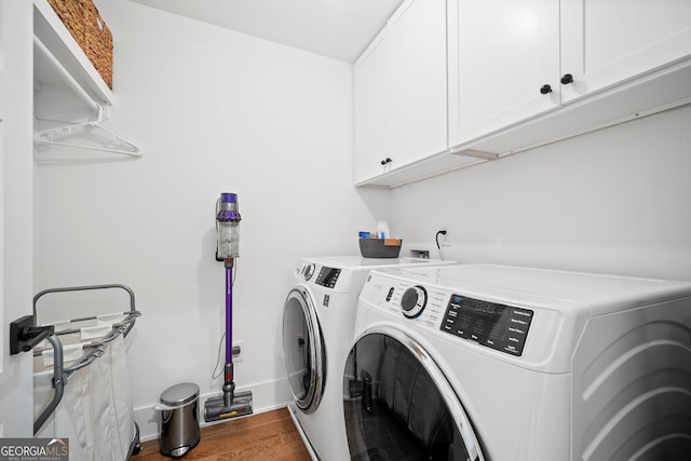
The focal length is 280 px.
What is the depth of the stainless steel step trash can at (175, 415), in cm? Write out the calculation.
Endpoints: (177, 383), (178, 458)
True size ~ 38.2 cm
Size in the image = sqrt((178 - 177)**2 + (458 - 383)**2) = 75 px
Depth = focal length * true size / size in the image = 280 * 38.2 / 75 = 142.6 cm
